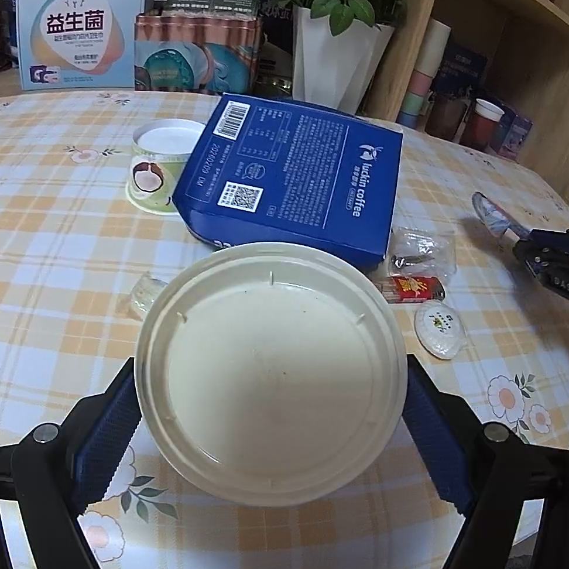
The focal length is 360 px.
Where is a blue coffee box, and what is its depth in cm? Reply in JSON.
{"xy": [273, 170], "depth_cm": 25.3}
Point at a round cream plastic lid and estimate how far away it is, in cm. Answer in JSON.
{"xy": [273, 381], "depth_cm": 11.9}
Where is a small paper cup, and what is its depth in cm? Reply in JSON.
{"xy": [162, 146], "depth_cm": 26.8}
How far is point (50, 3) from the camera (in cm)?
43.5
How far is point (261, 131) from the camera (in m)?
0.265
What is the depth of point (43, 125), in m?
0.378
